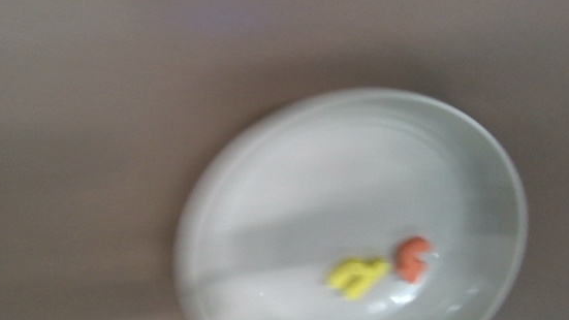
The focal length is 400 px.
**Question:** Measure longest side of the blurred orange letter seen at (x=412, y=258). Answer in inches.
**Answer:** 1.1 inches

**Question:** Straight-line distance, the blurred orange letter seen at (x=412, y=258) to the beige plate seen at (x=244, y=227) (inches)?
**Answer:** 4.2 inches

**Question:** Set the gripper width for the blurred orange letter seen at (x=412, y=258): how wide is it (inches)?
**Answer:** 0.8 inches

